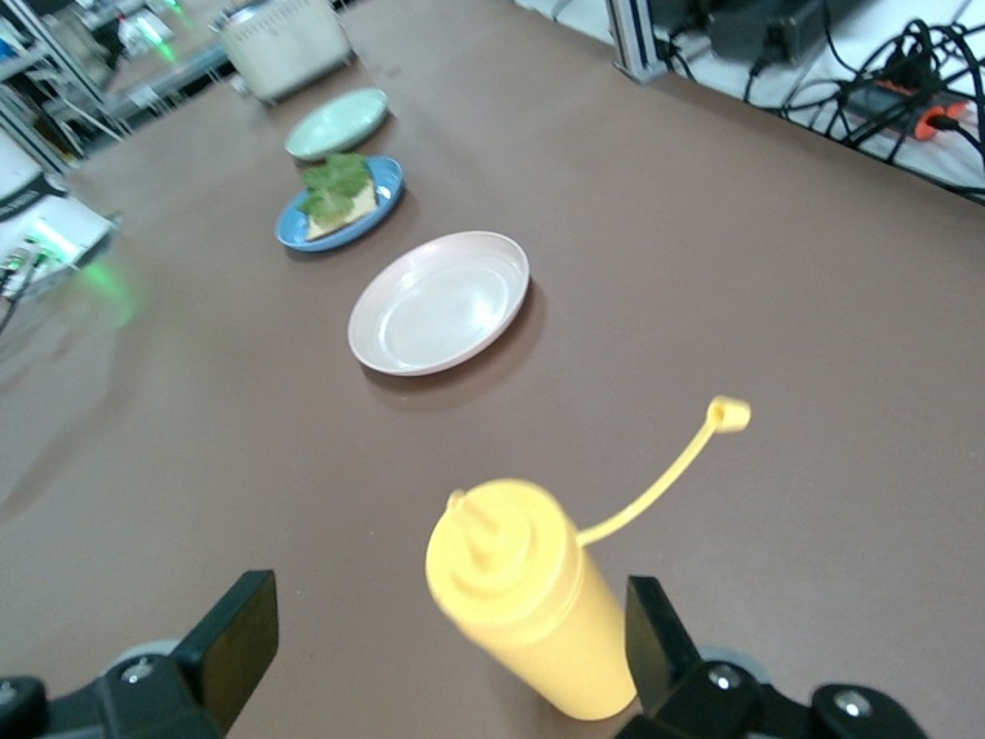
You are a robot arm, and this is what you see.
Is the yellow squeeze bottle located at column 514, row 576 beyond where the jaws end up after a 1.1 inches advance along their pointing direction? yes
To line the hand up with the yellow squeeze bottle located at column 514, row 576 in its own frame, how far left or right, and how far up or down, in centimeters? Move 1.8 centimeters to the right and 2.1 centimeters down.
